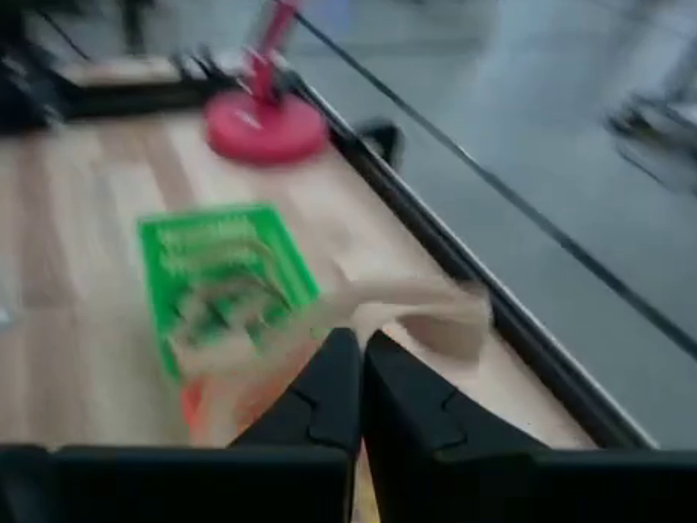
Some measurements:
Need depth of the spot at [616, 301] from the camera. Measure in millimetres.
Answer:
about 1864 millimetres
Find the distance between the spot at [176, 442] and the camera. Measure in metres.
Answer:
about 0.31 metres
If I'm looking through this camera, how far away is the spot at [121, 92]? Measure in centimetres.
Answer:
about 61 centimetres
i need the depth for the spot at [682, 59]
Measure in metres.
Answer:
about 4.07 metres
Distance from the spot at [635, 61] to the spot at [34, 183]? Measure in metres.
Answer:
about 4.56 metres
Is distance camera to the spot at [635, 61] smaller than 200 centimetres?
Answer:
no
